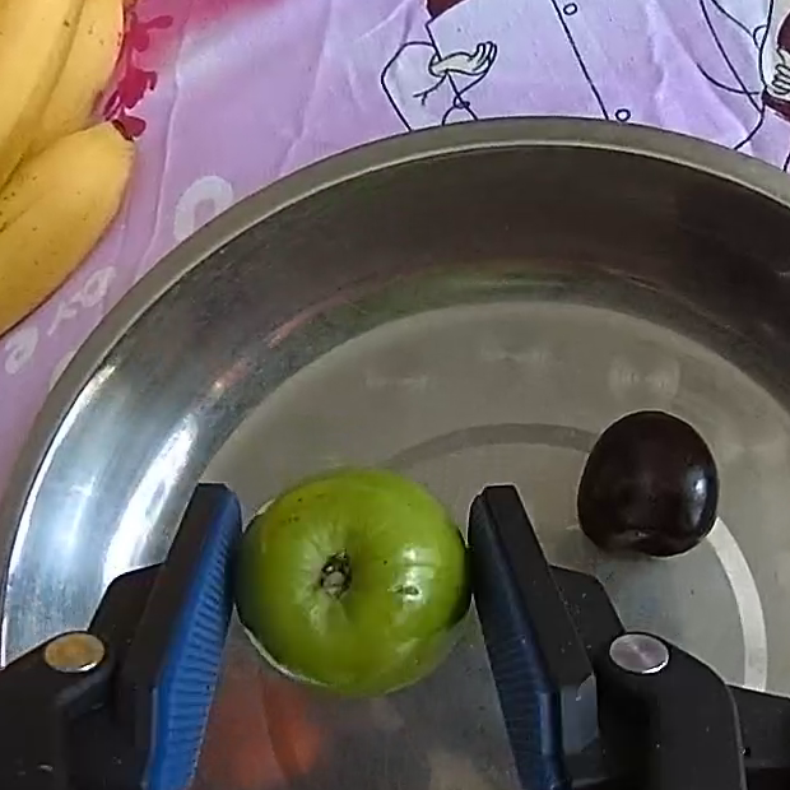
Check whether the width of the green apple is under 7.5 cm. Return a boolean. True
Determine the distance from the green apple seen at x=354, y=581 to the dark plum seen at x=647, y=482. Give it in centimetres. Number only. 6.7
